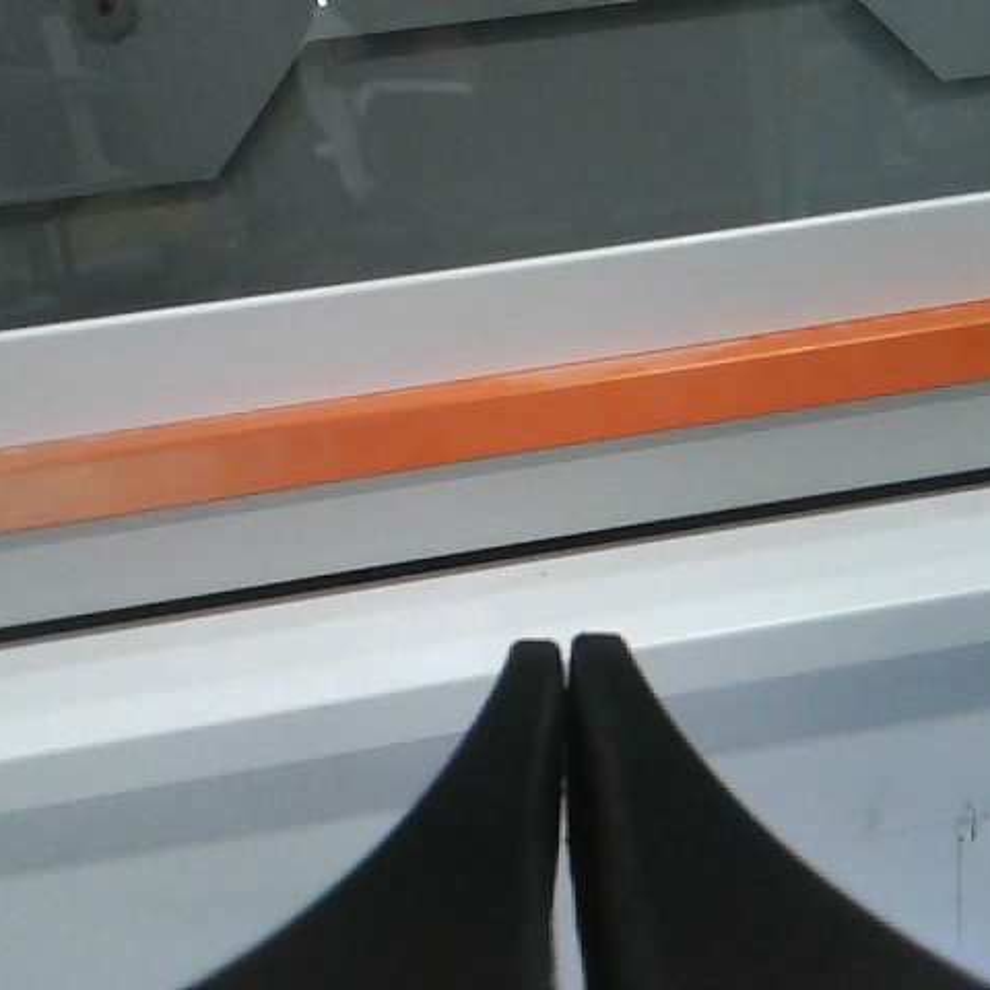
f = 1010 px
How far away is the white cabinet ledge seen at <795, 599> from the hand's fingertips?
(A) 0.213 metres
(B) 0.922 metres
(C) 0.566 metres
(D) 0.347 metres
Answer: A
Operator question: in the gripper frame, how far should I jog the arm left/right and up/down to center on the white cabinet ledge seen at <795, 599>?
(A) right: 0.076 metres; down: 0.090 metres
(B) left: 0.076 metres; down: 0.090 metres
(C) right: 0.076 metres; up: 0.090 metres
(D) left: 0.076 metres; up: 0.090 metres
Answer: A
